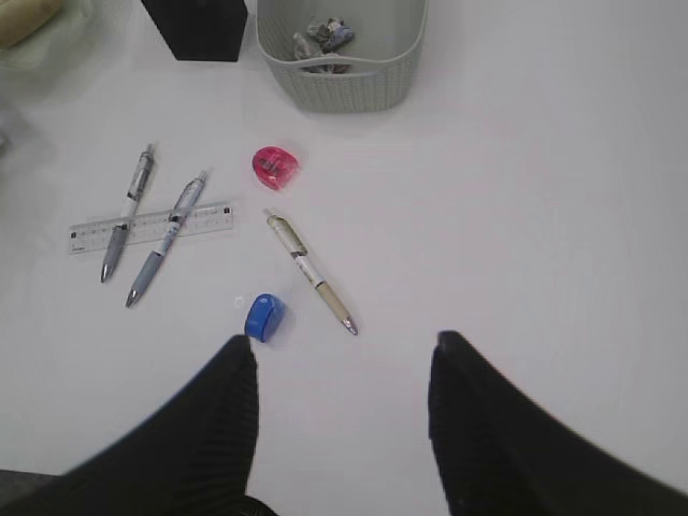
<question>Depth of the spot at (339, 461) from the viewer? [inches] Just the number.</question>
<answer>16.7</answer>
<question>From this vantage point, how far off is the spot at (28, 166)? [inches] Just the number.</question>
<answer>22.1</answer>
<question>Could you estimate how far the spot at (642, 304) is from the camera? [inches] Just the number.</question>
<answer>17.3</answer>
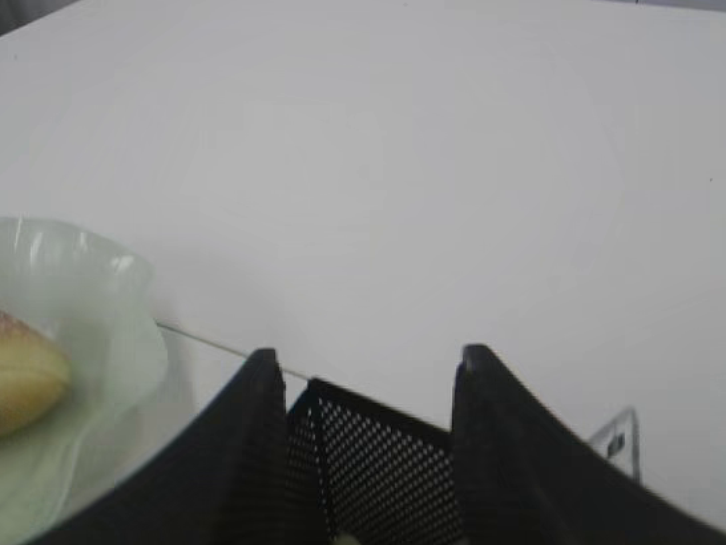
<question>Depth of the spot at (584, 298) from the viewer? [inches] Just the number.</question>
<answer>14.5</answer>
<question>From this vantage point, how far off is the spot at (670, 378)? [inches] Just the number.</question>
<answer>12.7</answer>
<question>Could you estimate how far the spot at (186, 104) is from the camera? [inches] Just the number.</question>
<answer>23.2</answer>
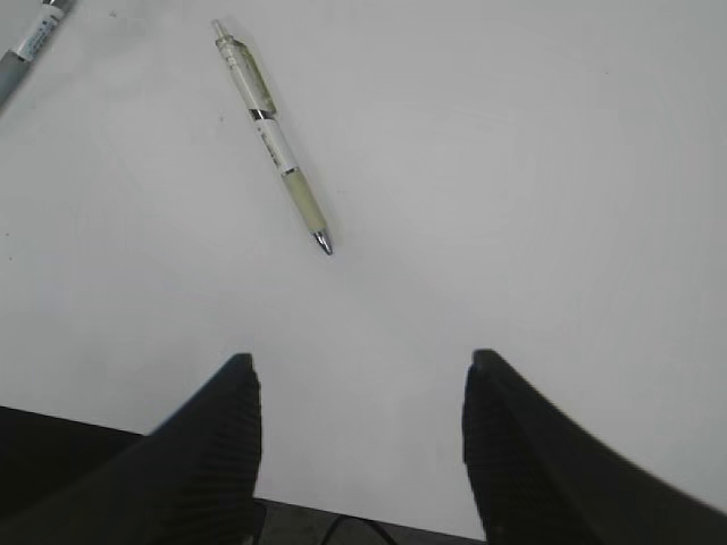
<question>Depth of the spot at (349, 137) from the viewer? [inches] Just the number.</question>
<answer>13.3</answer>
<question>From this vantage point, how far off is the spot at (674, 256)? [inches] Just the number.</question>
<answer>14.3</answer>
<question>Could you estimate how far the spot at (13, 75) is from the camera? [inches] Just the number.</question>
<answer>12.2</answer>
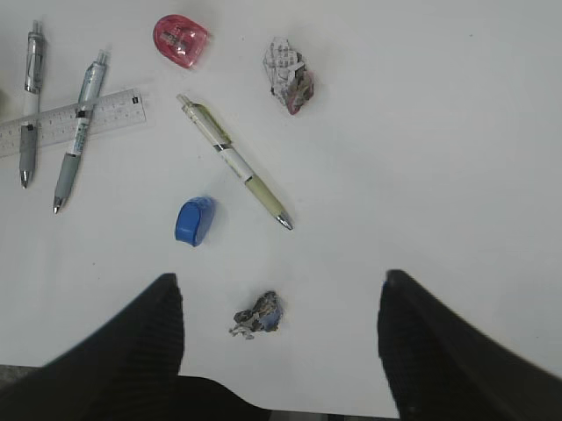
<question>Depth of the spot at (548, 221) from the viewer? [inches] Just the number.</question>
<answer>13.1</answer>
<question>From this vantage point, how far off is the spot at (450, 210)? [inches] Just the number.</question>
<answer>13.5</answer>
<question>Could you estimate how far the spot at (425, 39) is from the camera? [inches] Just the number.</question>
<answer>13.5</answer>
